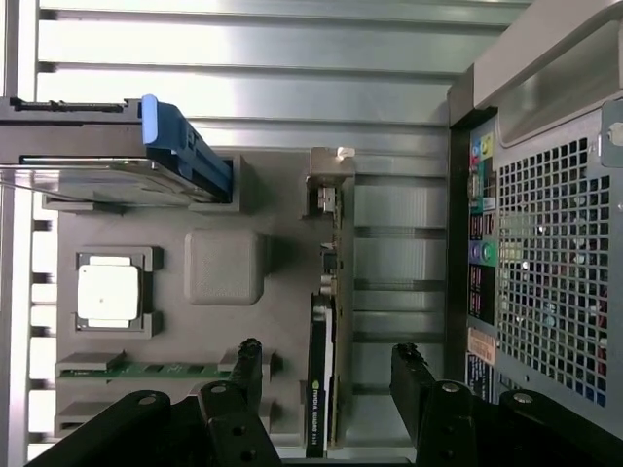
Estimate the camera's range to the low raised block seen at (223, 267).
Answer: 5.6 in
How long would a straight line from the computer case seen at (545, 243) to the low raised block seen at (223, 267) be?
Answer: 6.2 in
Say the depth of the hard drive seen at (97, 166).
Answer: 5.5 in
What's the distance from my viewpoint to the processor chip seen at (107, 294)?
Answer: 10.4 in
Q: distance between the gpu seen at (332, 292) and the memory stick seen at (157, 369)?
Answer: 5.8 in
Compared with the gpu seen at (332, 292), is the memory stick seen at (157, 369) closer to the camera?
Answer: no
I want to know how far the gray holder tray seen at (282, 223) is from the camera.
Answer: 11.2 in
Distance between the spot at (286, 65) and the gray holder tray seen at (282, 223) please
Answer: 4.7 in
